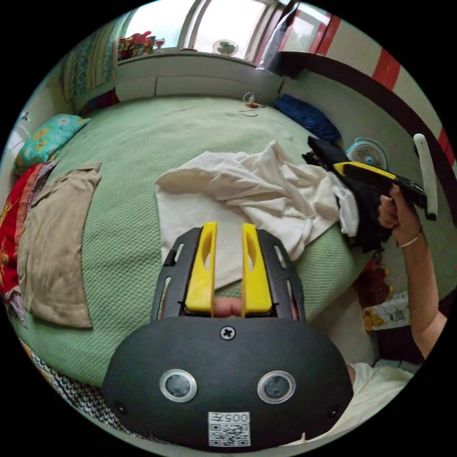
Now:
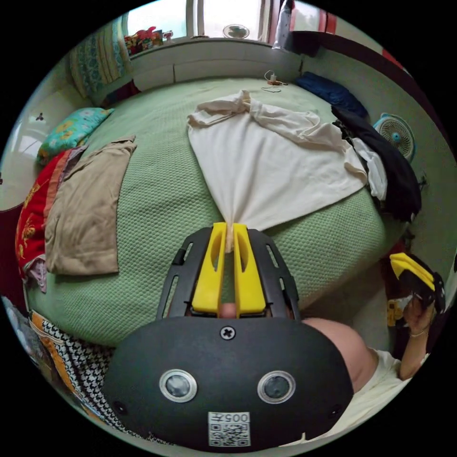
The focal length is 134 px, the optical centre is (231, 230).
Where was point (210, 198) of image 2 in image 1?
hidden
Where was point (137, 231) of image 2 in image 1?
[104, 288]
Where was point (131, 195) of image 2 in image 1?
[94, 244]
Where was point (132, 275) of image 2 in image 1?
[106, 331]
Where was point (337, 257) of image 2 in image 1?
[306, 303]
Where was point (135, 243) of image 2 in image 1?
[104, 301]
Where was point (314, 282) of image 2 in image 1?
hidden
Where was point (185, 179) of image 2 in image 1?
[150, 230]
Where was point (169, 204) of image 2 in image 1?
[134, 260]
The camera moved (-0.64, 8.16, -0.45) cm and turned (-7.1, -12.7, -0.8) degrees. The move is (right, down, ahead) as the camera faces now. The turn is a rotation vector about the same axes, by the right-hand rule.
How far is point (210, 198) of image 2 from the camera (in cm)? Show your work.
Same point in image 1: hidden, so can't triangulate
Estimated depth ~ 26.8 cm
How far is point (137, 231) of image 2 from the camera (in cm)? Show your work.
Same point in image 1: (104, 288)
Lens distortion: too large to triangulate
Estimated depth ~ 24.0 cm
